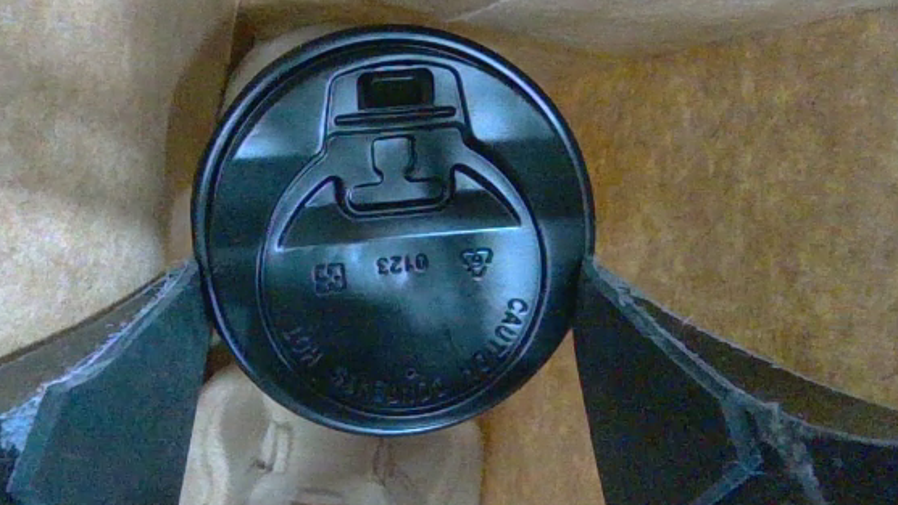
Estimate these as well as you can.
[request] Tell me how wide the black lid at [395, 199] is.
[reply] 7.2 cm
